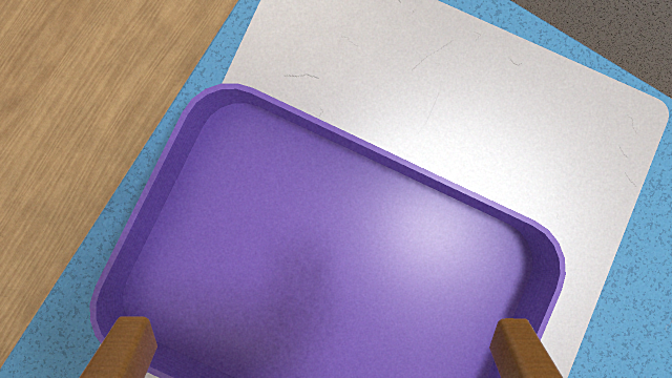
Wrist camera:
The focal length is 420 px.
Measure the sideways offset of the tray at (316,254) from the jaws.
Answer: 0.8 cm to the left
How far ahead of the fingertips is the tray at (316,254), measured along the gripper's pointing direction?
Answer: 14.0 cm
How far are you from pixel (358,186)? Measure from the fingertips.
Answer: 17.7 cm
Tell me which way, left or right, the TCP should go for pixel (558,290).
Answer: right
In this wrist-cam shot, is pixel (221,117) right of the fingers? Reply YES or NO.
Answer: NO
